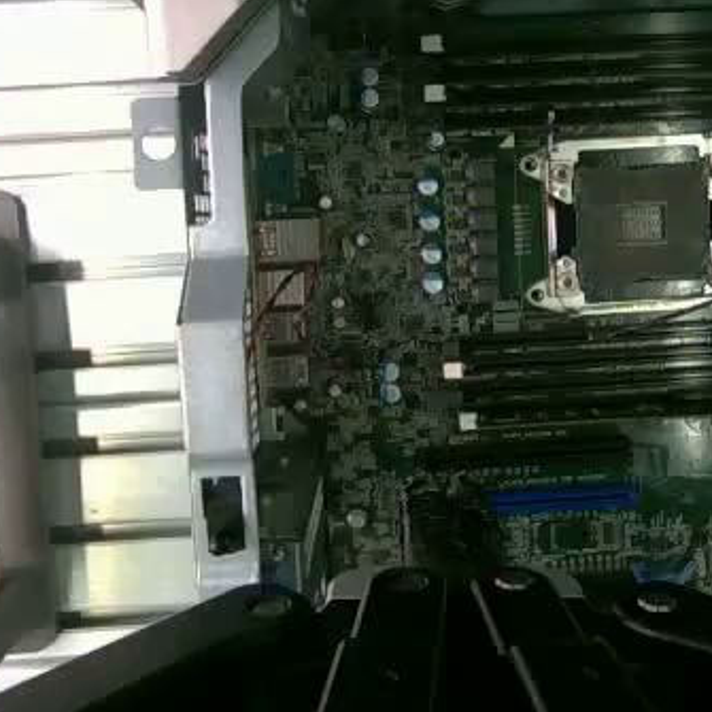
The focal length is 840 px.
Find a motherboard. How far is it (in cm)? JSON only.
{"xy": [604, 285], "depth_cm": 36.1}
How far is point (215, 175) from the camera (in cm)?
22.2
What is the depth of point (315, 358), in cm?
35.7
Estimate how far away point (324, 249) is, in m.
0.358
